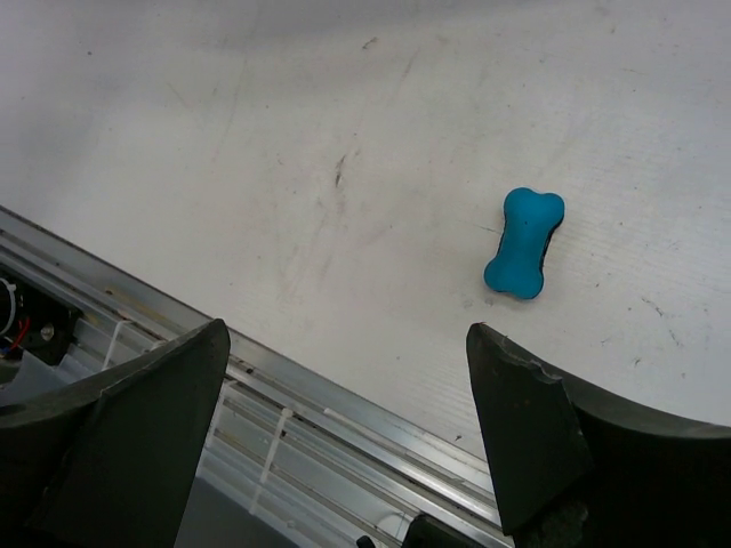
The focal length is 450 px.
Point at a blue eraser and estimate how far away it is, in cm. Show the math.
Pixel: (524, 242)
Edge pixels: (508, 294), (538, 193)
Size in pixels = √((538 − 508)² + (294 − 193)²) = 105 px
Physical size ≈ 7.0 cm
Distance = focal length × physical size ÷ size in pixels = 450 × 7.0 ÷ 105 = 30.0 cm
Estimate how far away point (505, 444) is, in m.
0.11
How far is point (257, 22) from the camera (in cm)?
42.2
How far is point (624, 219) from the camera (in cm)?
29.7
